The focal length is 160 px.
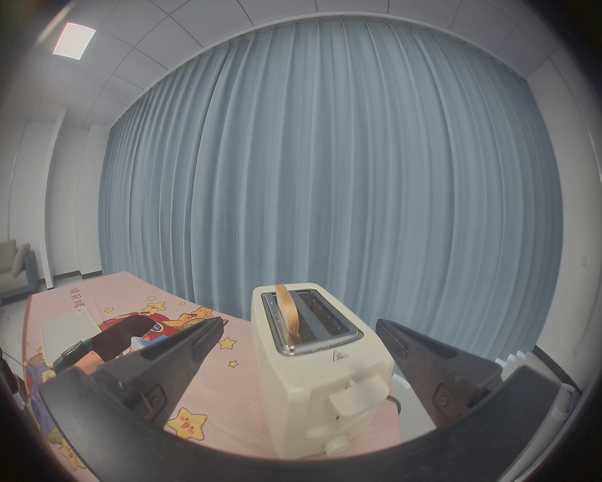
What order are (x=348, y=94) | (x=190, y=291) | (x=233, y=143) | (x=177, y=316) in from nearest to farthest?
(x=177, y=316) < (x=348, y=94) < (x=233, y=143) < (x=190, y=291)

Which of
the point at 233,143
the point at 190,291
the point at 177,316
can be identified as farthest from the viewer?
the point at 190,291

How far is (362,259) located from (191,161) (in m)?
1.229

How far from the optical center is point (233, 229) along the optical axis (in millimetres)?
911

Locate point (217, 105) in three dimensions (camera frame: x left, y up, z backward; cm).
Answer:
(57.9, 93.7, -84.3)

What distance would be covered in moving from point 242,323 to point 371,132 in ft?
3.200

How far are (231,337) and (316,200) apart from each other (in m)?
0.628

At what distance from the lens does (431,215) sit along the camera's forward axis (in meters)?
0.703

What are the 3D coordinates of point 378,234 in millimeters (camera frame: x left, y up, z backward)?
(-384, 32, -765)

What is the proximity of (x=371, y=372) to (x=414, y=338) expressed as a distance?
8.6 cm

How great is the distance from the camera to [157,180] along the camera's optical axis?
102.2 cm

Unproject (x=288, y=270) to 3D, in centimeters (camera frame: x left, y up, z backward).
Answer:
(6.7, -14.8, -82.1)

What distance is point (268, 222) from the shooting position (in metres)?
0.808

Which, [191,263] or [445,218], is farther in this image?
[191,263]

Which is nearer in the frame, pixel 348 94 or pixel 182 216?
pixel 348 94

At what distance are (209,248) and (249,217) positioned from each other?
399 millimetres

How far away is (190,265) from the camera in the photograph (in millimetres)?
1024

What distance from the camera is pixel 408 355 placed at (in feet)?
0.212

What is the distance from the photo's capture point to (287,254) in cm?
80.9

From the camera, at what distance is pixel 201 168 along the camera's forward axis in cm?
88.5

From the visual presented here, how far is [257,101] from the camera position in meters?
0.756

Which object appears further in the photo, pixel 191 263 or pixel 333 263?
pixel 191 263

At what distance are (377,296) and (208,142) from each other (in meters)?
1.374
